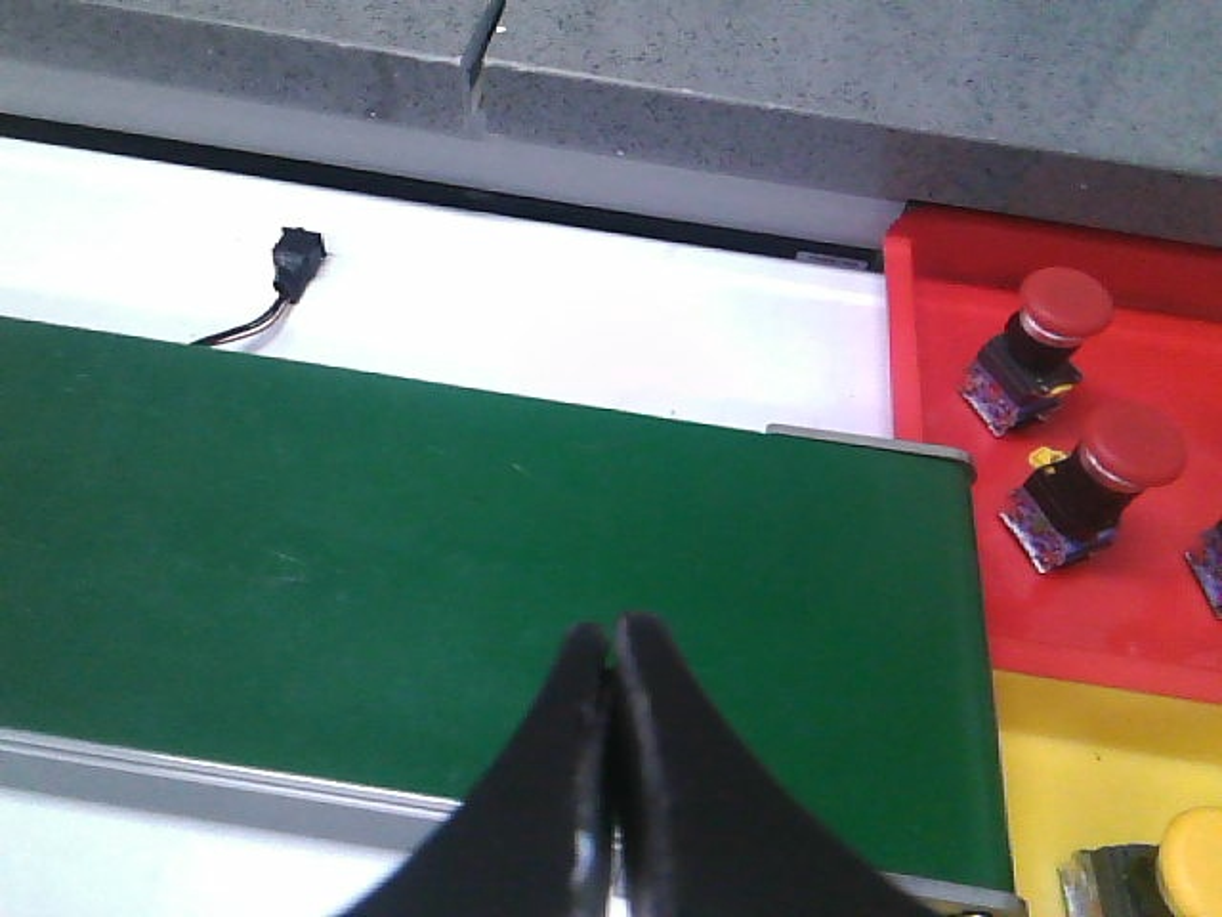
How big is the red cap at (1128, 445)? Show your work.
Actual size: about 3.6 cm
Opposite edges: (1082, 455), (1180, 436)
Size in the image = sqrt((1180 - 1082)^2 + (455 - 436)^2) = 100 px
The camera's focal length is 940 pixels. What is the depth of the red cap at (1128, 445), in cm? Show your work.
Distance from the camera = focal length * actual size / size in the image = 940 * 3.6 / 100 = 33.8 cm
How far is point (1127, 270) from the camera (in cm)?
47.5
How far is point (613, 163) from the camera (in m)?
0.496
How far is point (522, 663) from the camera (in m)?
0.294
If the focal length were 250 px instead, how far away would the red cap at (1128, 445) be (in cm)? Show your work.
Distance from the camera = focal length * actual size / size in the image = 250 * 3.6 / 100 = 9.0 cm
